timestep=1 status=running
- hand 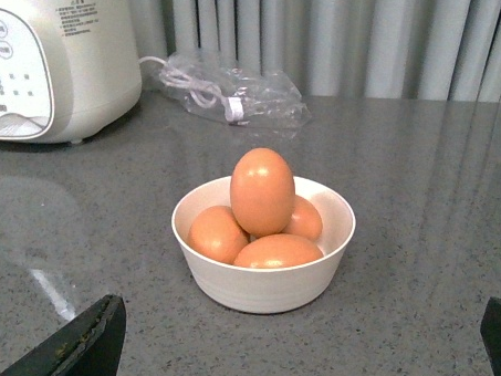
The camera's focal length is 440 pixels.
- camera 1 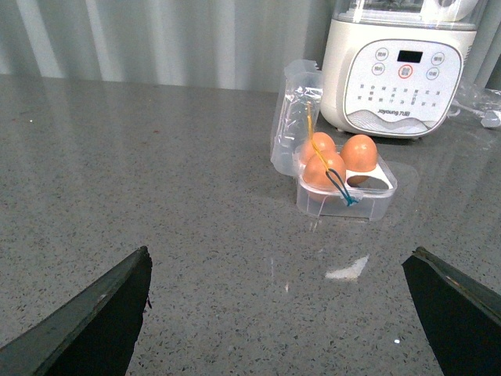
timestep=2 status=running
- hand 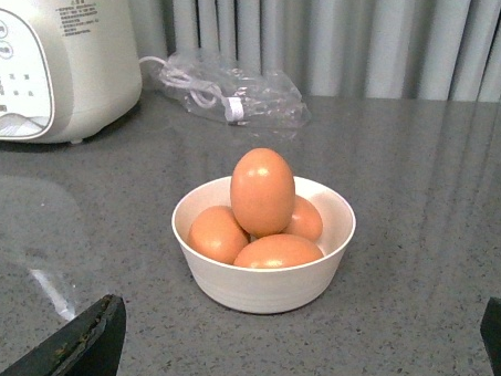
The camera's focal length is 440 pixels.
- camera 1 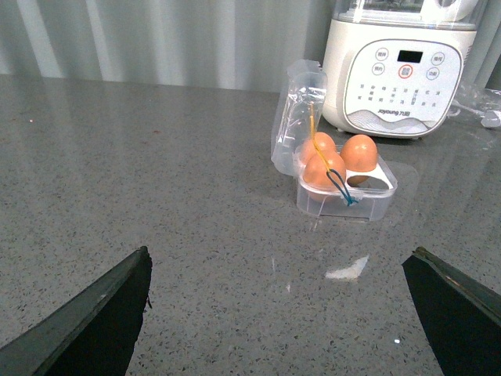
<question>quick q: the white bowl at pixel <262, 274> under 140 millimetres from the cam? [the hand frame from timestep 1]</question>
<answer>No.</answer>
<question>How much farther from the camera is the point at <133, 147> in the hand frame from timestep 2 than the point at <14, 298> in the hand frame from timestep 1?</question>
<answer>223 millimetres.</answer>
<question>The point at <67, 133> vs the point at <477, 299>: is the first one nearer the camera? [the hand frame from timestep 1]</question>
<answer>No.</answer>
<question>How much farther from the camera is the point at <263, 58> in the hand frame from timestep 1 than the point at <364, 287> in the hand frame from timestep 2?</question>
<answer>404 millimetres.</answer>
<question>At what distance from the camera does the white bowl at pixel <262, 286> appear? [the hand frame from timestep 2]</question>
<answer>246 millimetres.</answer>
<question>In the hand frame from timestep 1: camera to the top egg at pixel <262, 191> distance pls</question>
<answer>269 millimetres.</answer>
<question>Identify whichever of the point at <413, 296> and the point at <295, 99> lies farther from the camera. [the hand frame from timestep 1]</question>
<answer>The point at <295, 99>.</answer>
